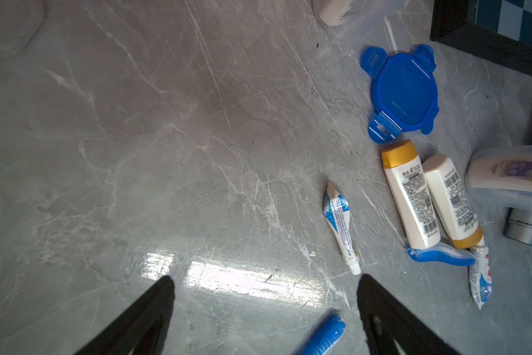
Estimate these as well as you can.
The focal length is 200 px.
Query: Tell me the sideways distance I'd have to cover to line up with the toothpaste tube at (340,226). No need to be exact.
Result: Best guess: 0.08 metres to the right.
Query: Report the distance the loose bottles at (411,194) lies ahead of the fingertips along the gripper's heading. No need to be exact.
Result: Around 0.13 metres forward.
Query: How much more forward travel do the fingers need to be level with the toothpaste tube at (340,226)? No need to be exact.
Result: The toothpaste tube at (340,226): 0.10 metres.
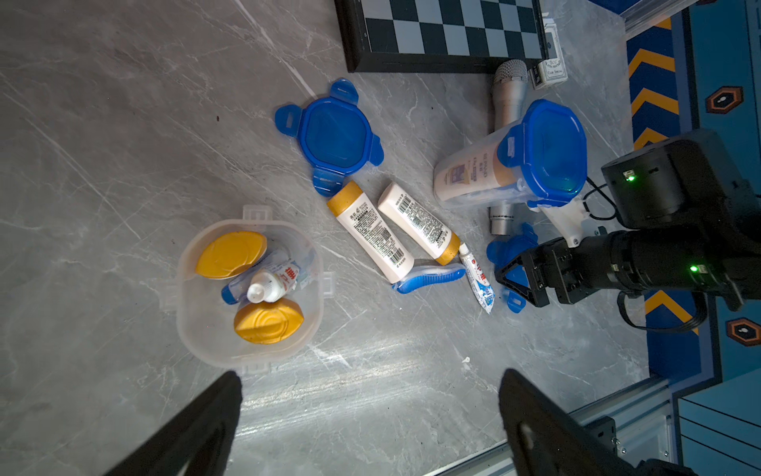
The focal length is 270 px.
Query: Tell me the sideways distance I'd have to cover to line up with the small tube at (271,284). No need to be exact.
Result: Best guess: 0.06 metres to the left.
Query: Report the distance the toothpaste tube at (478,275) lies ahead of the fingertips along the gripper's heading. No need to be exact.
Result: Around 0.24 metres forward.
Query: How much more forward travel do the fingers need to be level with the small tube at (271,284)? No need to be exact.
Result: The small tube at (271,284): 0.07 metres.
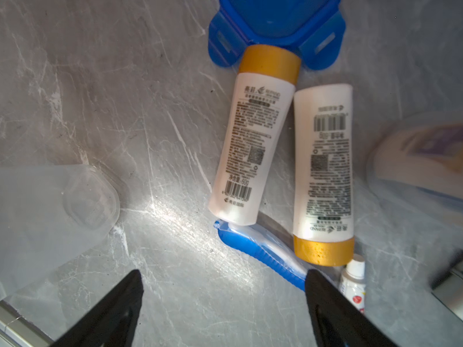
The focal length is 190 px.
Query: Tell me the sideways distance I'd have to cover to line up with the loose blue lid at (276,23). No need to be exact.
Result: Best guess: 0.04 metres to the right.
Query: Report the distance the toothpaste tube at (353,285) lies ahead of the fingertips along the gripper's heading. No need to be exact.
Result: Around 0.03 metres forward.
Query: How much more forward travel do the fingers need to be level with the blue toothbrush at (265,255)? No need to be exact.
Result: The blue toothbrush at (265,255): 0.05 metres.
